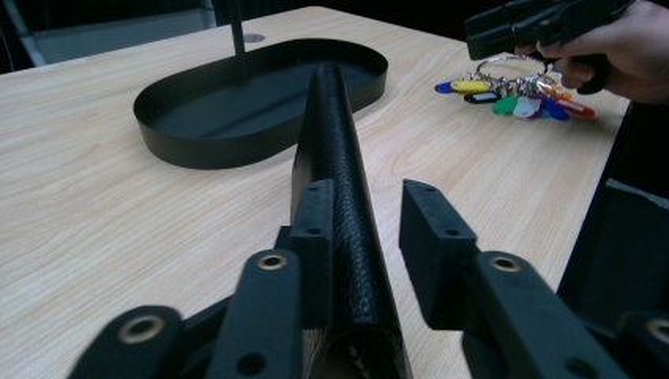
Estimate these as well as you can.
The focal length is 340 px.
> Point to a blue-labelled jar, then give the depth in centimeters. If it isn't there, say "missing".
missing
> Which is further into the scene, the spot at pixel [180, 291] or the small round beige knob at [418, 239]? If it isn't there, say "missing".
missing
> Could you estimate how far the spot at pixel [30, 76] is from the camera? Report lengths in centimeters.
Around 41.4 centimeters.
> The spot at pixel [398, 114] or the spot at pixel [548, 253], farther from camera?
The spot at pixel [398, 114].
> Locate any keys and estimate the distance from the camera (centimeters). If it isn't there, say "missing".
[513, 98], 40.3 centimeters
